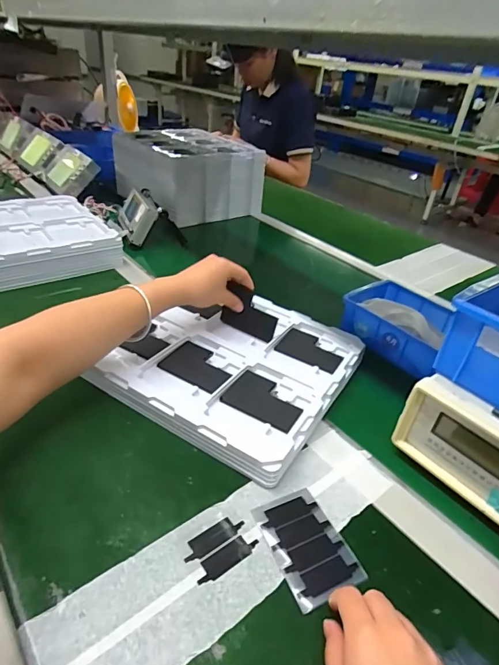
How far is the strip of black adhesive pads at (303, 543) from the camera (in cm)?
36.3
